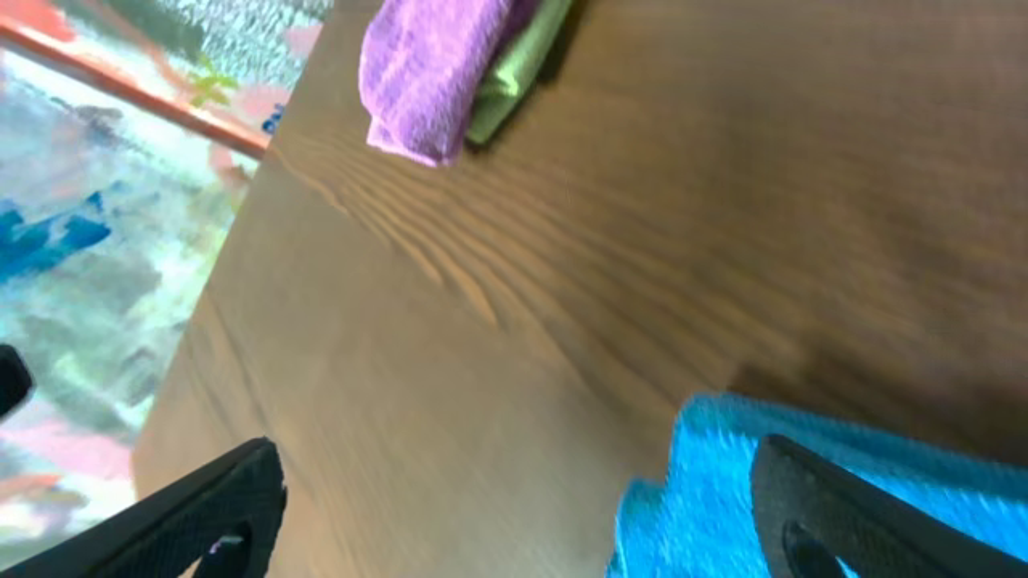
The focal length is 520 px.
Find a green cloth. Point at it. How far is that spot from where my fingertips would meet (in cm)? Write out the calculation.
Where the fingertips would meet: pixel (508, 478), depth: about 9.5 cm
Green cloth: pixel (505, 85), depth: about 30.9 cm
Ahead = object depth - fingertip depth = 30.9 - 9.5 = 21.4 cm
Right of the fingertips: about -0.2 cm
Down from the fingertips: about -15.4 cm
Distance = sqrt(ahead^2 + right^2 + down^2) = sqrt(21.4^2 + (-0.2)^2 + (-15.4)^2) = 26.4 cm
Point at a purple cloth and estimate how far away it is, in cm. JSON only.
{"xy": [434, 39], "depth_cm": 32.0}
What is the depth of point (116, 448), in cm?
93.7
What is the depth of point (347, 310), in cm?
41.0
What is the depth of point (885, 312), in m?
0.17
